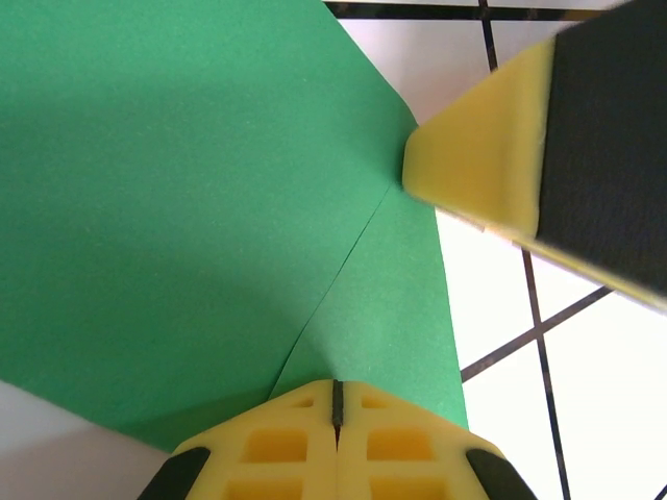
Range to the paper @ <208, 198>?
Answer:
8.2 centimetres
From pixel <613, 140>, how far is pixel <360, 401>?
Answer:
6.4 centimetres
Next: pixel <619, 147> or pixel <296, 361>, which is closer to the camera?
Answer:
pixel <619, 147>
